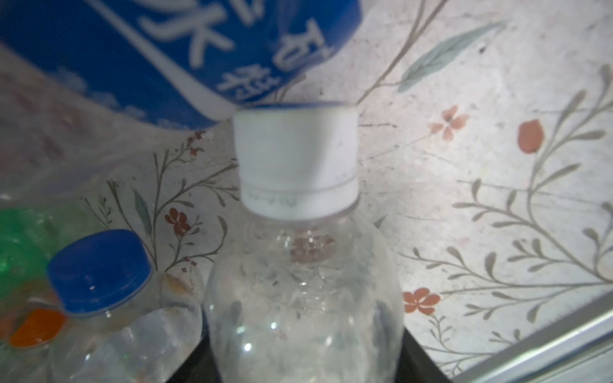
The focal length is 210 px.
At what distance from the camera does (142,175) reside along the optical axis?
111 millimetres

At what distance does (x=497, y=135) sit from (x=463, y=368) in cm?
12.3

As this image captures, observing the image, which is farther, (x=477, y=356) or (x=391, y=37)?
(x=477, y=356)

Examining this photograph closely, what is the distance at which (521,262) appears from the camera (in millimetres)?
90

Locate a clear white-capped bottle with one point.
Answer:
[298, 291]

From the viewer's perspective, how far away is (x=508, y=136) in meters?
0.074

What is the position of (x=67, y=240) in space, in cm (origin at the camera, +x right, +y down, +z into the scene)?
(-16.2, 3.1, 14.5)

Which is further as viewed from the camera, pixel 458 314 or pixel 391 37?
pixel 458 314

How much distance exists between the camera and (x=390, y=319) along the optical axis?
3.16 inches

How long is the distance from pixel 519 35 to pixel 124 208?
0.184m

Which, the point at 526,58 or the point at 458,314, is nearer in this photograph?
the point at 526,58

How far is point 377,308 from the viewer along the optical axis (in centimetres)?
7.9

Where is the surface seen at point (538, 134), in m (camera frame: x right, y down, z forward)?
(0.078, -0.018, 0.072)

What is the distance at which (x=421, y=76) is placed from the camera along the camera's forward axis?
0.236 feet

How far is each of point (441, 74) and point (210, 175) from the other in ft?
0.328

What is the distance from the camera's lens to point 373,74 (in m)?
0.074

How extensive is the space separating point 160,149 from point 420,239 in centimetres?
12.6

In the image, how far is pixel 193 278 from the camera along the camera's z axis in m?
0.135
